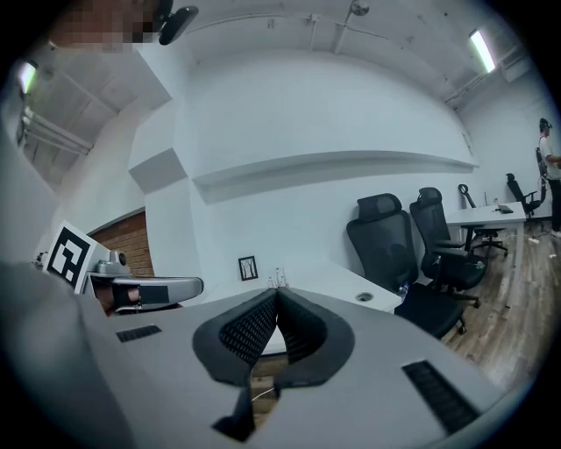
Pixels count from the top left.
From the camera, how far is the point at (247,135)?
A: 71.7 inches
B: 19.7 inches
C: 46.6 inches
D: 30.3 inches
D: 30.3 inches
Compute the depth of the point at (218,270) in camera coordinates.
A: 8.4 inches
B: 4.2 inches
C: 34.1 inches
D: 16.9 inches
C: 34.1 inches
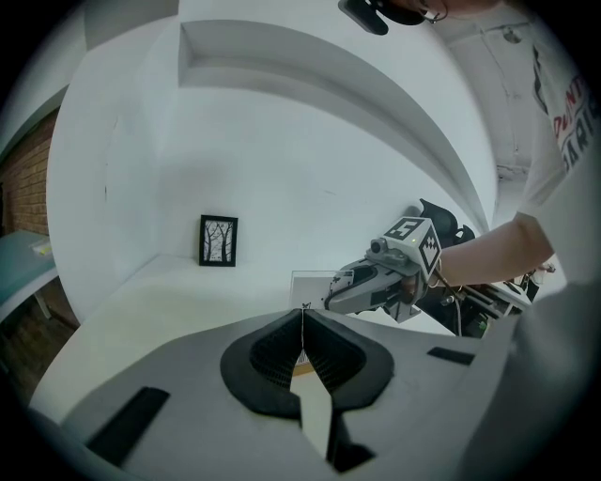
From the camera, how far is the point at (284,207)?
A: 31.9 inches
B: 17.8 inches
B: 17.8 inches
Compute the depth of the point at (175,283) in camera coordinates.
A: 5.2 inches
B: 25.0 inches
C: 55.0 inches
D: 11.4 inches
D: 11.4 inches
